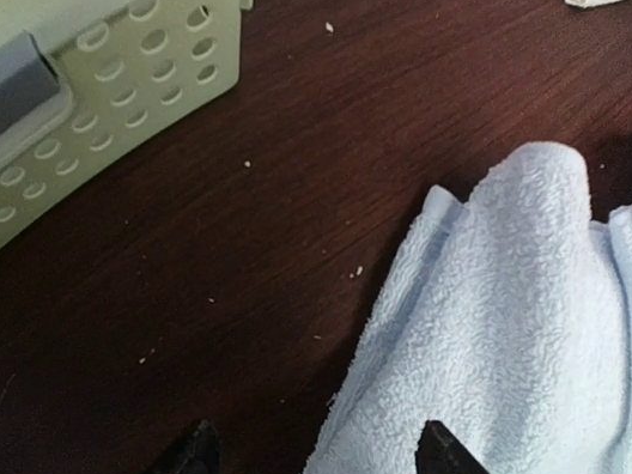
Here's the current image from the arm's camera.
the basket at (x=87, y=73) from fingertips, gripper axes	left by 6.1 cm, then up by 8.9 cm, then forward by 3.6 cm
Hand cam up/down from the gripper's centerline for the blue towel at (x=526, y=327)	up
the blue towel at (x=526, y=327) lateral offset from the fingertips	right by 6.4 cm
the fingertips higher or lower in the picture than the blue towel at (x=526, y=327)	lower
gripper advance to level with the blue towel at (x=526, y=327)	2.6 cm
